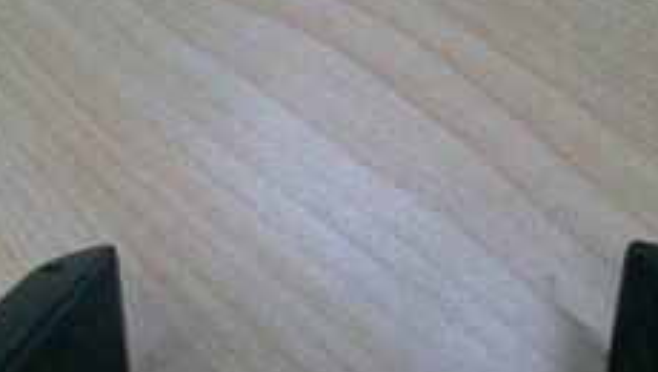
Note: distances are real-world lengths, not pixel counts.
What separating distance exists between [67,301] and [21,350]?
0.033 ft

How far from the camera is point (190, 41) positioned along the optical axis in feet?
0.455

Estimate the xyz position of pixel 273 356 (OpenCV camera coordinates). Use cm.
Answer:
(-0.9, 2.8, 10.1)

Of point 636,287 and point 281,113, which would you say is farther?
point 281,113

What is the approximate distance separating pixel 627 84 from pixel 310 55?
0.068 meters

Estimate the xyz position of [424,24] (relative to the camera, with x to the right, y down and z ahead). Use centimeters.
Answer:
(2.1, -3.6, 14.4)

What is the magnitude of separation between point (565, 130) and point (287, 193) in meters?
0.058

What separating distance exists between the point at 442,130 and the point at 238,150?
4.1 centimetres

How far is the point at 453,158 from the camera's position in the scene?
0.124 m

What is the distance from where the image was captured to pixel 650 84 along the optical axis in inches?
5.35

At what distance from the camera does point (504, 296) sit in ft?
0.354

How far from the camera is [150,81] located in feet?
0.434

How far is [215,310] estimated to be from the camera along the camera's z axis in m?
0.105

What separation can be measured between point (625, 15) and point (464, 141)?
5.5 cm

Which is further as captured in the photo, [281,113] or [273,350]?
[281,113]

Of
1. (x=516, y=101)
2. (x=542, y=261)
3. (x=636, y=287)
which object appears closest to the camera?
(x=636, y=287)

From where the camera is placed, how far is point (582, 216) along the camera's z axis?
0.117 meters

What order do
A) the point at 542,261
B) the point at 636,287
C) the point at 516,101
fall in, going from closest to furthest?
the point at 636,287
the point at 542,261
the point at 516,101

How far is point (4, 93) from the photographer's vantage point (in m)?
0.130

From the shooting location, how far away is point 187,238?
0.112 meters

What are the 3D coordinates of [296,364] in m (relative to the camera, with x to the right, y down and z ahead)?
(-0.005, 0.029, 0.100)
